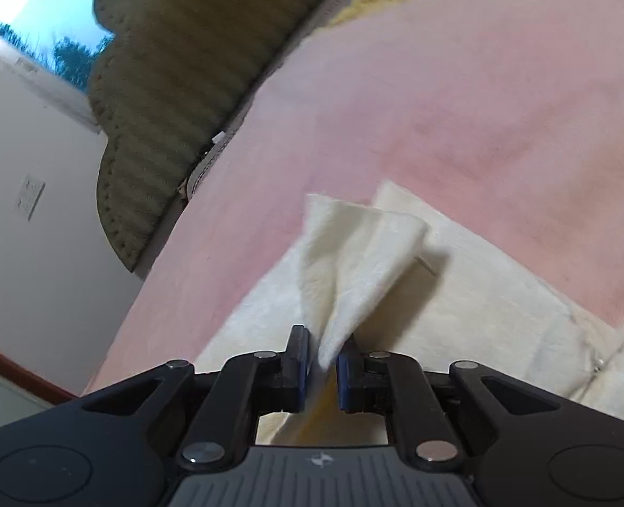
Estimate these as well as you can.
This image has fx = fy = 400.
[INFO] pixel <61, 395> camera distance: 1.47m.
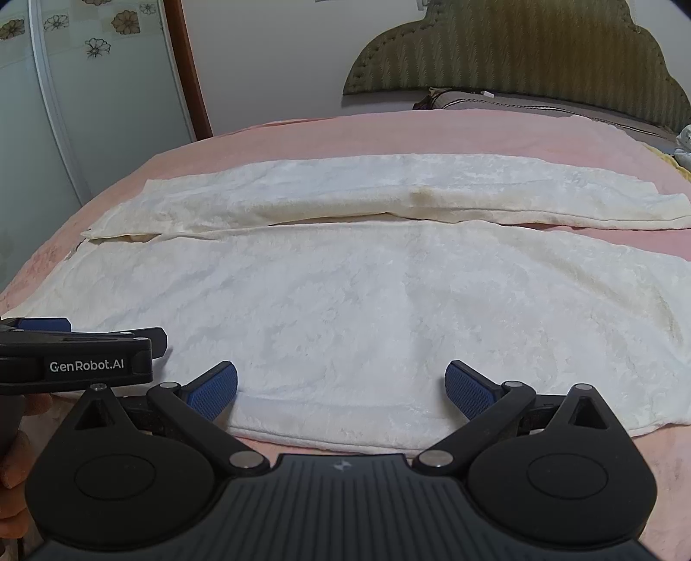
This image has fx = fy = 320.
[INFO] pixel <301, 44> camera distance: 1.13m.
